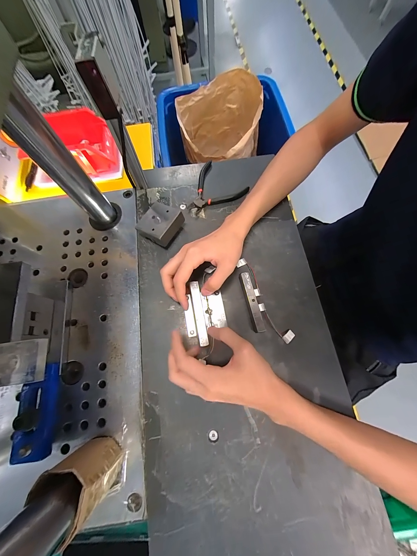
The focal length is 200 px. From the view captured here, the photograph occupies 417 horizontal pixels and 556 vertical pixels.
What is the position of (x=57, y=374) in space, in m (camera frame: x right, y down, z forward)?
(-0.220, 0.141, 0.296)

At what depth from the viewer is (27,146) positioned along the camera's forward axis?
9.27 inches

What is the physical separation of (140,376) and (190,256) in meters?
0.196

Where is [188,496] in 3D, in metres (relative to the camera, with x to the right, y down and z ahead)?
(-0.026, 0.285, 0.263)

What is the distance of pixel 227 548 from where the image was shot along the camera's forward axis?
0.247 meters

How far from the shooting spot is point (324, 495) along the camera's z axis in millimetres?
263

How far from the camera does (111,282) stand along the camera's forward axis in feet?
1.158

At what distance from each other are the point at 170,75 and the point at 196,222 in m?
2.352

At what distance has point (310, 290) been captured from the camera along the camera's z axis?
34.5 centimetres

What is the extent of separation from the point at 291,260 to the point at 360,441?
25.6 cm

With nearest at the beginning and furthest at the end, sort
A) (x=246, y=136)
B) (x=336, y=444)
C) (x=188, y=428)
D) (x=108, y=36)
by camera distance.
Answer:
(x=336, y=444), (x=188, y=428), (x=246, y=136), (x=108, y=36)

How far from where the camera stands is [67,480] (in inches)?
8.22

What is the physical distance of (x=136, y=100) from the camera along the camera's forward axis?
3.603ft

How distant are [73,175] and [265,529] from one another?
539 mm

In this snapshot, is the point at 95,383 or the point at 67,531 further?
the point at 95,383

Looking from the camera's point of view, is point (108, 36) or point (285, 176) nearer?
point (285, 176)

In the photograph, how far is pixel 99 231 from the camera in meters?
0.385

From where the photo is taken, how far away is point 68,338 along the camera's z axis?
0.327 meters

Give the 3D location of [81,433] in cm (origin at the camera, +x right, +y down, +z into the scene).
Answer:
(-17.9, 21.9, 28.5)

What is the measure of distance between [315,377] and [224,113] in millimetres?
1053

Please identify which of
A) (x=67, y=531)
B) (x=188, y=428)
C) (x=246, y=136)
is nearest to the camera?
(x=67, y=531)

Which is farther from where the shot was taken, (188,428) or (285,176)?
(285,176)

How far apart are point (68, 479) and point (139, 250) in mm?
305
